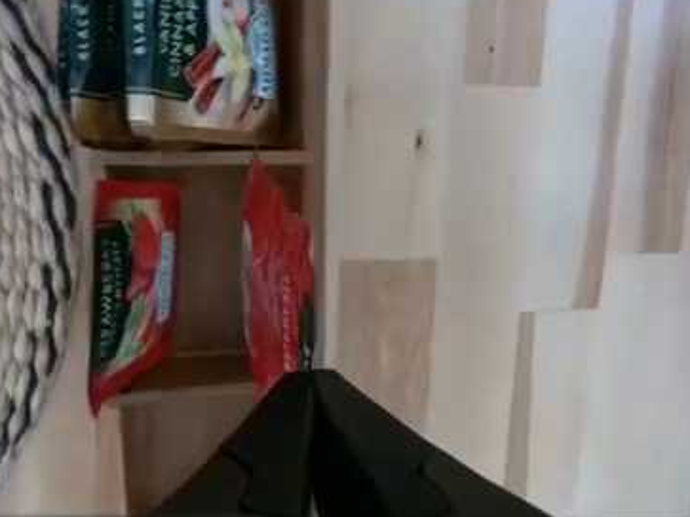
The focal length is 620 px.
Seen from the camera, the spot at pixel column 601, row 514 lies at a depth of 13 inches.
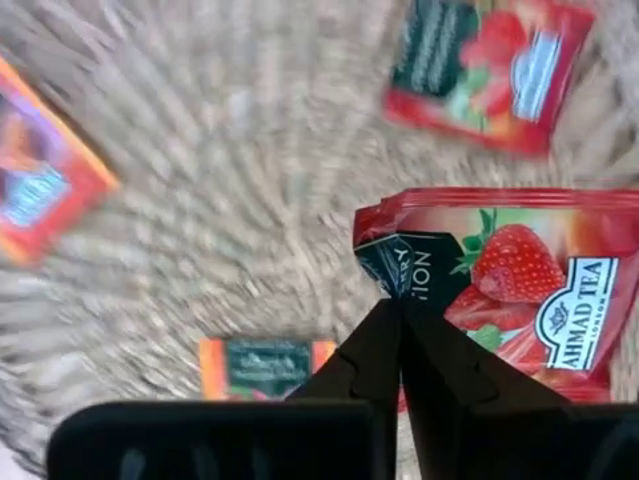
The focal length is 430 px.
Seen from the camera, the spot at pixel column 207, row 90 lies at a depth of 8 inches.
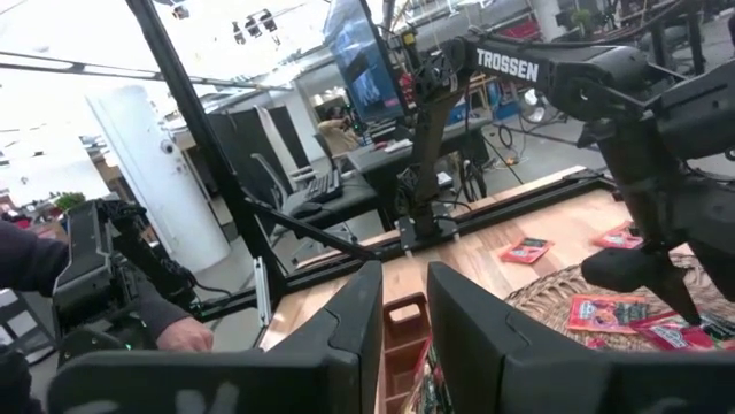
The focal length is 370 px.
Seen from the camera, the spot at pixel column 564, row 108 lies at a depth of 15 inches.
